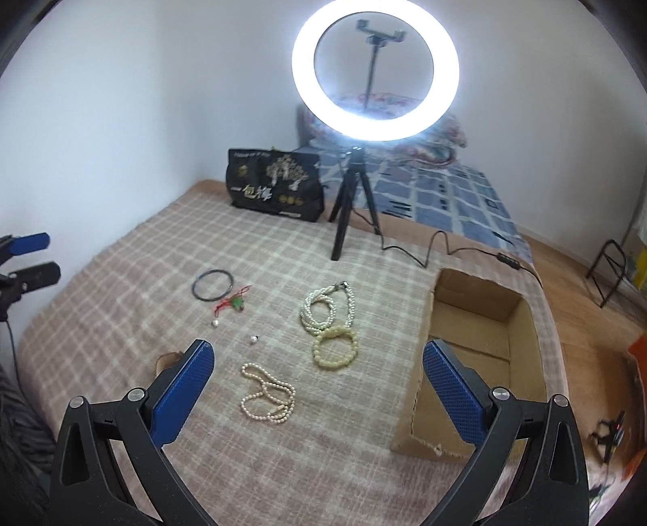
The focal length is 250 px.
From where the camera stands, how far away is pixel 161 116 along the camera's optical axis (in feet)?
1.47

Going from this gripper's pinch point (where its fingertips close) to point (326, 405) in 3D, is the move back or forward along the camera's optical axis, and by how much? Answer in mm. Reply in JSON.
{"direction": "forward", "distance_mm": 116}

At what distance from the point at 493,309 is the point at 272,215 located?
48.7 cm

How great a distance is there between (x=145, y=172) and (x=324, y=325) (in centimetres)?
56.3

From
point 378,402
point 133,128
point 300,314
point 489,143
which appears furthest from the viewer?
point 489,143

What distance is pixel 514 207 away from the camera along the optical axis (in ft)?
4.12

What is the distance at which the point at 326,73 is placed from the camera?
111.9cm

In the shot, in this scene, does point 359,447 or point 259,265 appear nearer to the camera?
point 359,447

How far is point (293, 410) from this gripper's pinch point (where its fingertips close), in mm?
164

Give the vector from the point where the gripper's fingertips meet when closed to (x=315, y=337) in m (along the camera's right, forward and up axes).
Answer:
(-0.005, 0.188, -0.053)

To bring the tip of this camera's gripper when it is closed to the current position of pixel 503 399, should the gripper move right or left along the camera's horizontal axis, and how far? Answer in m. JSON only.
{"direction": "right", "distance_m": 0.059}

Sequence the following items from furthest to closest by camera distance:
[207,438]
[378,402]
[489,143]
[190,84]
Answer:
[489,143] → [190,84] → [378,402] → [207,438]

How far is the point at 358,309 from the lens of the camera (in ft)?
1.17

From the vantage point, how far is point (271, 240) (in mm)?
479

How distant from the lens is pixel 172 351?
278 mm

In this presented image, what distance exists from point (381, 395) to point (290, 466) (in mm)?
130

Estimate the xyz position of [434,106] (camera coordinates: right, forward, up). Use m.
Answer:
(0.165, 0.271, 0.231)

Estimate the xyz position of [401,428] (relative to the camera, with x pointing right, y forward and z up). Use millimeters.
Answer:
(80, 196, -155)

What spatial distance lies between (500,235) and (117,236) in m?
1.05

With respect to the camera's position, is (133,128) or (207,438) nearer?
(207,438)

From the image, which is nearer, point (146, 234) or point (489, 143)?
point (146, 234)

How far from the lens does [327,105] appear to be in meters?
0.34

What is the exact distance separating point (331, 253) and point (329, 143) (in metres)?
0.84

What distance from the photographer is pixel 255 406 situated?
23.9 centimetres

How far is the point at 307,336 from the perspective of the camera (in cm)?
31.8

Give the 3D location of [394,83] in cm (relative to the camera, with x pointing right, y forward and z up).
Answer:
(45.7, 115.0, 112.2)

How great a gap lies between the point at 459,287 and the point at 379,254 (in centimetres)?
16.7
